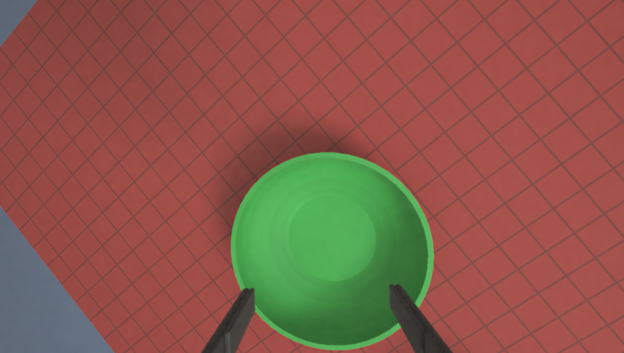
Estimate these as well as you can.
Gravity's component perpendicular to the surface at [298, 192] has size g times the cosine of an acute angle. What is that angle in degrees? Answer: 27°
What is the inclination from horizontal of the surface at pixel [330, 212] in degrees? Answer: 0°
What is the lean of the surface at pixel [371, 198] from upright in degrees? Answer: 62°
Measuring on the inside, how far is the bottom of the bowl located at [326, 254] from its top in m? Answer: 0.033 m
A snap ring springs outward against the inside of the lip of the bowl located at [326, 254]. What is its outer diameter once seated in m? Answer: 0.127 m
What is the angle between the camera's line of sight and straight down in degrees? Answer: 10°
